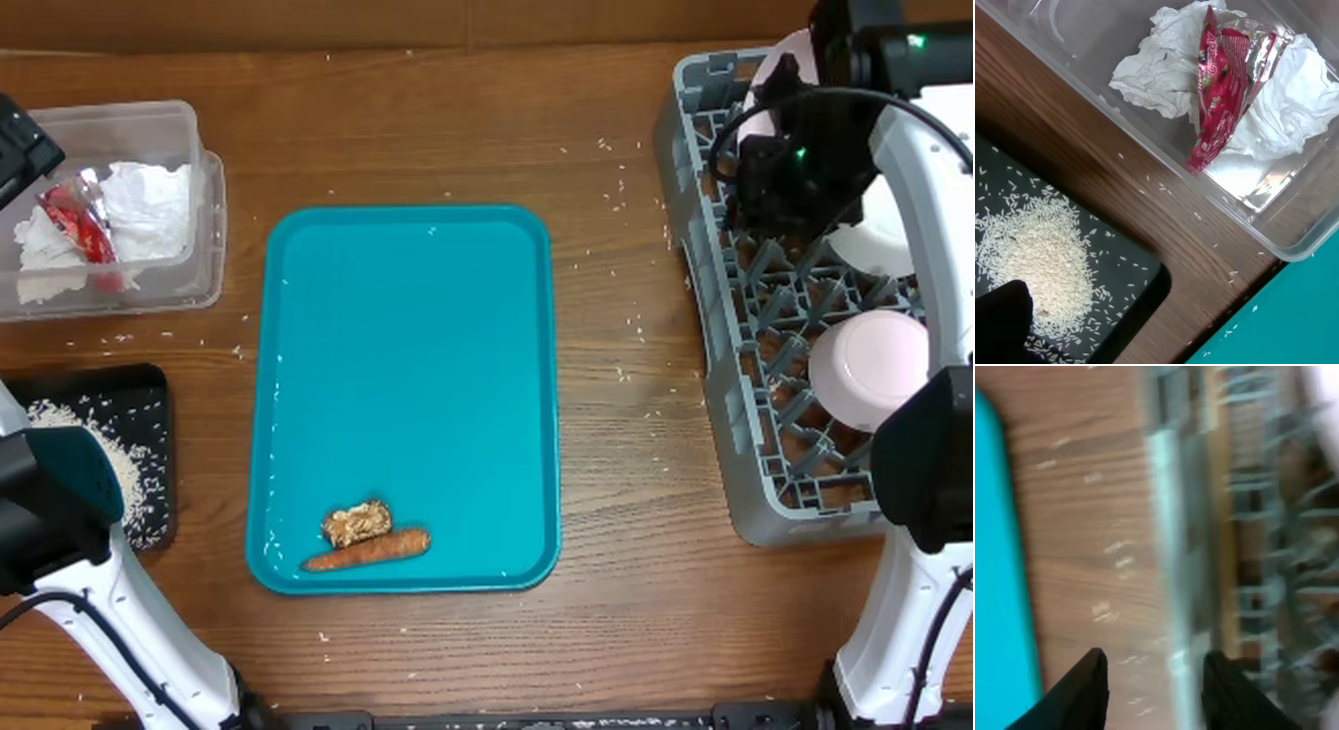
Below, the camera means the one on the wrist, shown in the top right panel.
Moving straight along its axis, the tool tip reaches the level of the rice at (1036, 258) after 19 centimeters.
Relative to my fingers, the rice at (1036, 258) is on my left.
